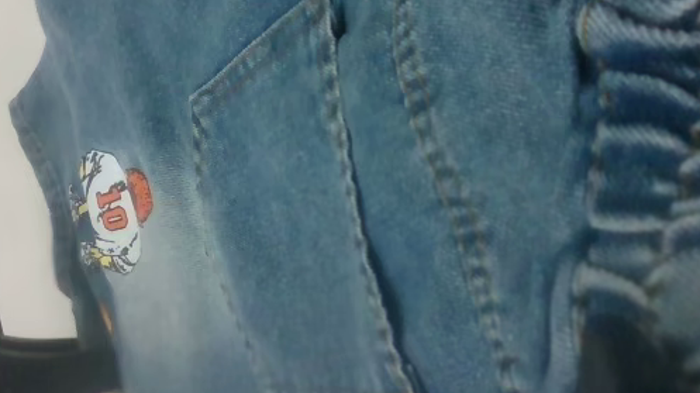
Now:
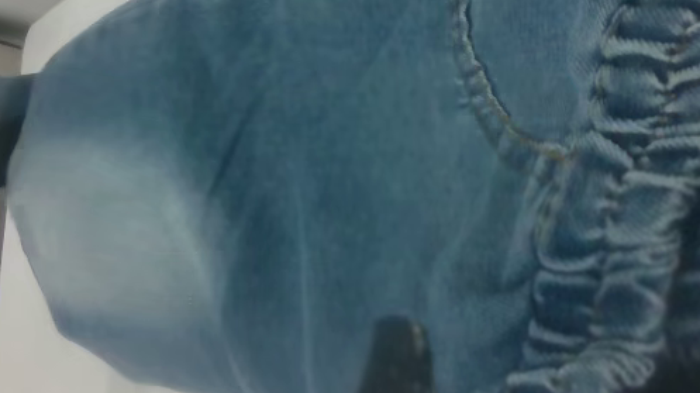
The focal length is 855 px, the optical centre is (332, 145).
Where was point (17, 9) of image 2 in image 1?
out of view
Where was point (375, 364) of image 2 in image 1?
on the gripper
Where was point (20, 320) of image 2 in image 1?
out of view
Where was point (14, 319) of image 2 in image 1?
out of view
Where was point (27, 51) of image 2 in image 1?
out of view
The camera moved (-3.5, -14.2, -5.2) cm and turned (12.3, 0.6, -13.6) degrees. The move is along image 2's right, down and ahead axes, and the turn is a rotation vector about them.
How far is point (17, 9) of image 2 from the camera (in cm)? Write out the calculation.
Match in image 1: out of view, so can't triangulate
Depth by eye ≈ 94.4 cm
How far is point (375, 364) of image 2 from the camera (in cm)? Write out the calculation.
Match in image 1: it moves with the camera, so can't triangulate
Depth by eye ≈ 10.4 cm
